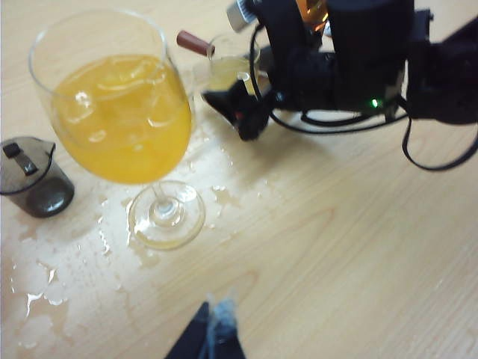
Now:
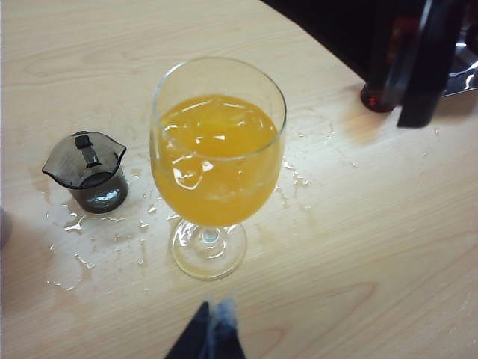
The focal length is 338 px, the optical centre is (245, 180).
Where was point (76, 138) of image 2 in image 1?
[4, 148]
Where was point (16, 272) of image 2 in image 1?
out of view
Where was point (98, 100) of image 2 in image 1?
[23, 112]
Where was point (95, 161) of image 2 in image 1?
[32, 167]
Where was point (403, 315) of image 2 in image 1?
[364, 228]
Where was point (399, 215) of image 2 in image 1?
[342, 142]
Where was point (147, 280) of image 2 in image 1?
[114, 264]
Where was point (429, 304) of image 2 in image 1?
[386, 212]
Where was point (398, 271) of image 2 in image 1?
[351, 192]
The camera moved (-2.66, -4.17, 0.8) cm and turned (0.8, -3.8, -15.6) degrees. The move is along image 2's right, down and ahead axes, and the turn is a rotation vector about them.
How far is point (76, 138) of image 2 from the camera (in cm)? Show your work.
Match in image 1: (4, 148)
Lens distortion: small
Without the rotation = (4, 148) rotated by (-0.8, 3.8, 15.6) degrees = (52, 96)
Disparity in y = 96 - 138 = -42 px
Pixels from centre = 96 - 180 = -84 px
Depth = (focal length * move down - pixels from centre * move ahead) / disparity = (338 * (-4.17) - (-84) * 0.8) / (-42) = (-1409.46 - (-67.2)) / (-42) = -1342.26 / (-42) = 32.0 cm
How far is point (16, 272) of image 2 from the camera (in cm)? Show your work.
Match in image 1: out of view, so can't triangulate
Depth: about 30.0 cm
